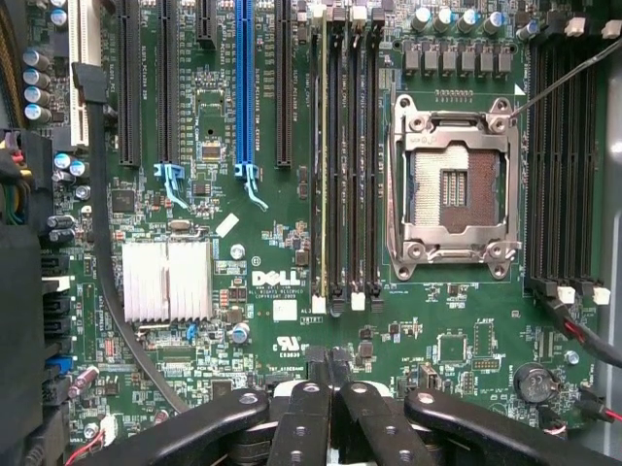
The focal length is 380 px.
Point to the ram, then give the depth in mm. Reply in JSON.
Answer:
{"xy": [324, 166], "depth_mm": 207}

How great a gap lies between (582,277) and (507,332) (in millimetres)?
52

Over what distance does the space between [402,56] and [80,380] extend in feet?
0.805

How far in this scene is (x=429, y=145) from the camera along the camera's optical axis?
0.681 ft

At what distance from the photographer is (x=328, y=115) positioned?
20.9cm

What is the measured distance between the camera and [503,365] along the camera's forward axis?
8.78 inches

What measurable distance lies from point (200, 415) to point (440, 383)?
6.74 inches

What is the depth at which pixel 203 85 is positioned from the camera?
0.675 ft

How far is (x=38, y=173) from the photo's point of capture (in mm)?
189

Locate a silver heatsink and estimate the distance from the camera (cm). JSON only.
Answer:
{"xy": [167, 282], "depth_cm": 20.2}

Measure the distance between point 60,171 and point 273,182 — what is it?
0.109 m

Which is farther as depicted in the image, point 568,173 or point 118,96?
point 568,173

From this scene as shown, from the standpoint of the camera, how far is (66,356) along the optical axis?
0.208 metres

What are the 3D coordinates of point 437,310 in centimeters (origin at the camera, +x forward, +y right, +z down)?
(21.9, 7.3, 4.2)

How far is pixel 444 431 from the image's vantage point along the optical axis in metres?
0.094

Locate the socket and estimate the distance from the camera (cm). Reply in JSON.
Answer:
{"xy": [453, 184], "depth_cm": 21.4}

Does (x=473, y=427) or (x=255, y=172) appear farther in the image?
(x=255, y=172)

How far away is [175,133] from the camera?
204mm

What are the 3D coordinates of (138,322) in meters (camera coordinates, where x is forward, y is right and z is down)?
(0.207, -0.093, 0.046)

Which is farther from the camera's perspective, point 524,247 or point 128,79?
point 524,247
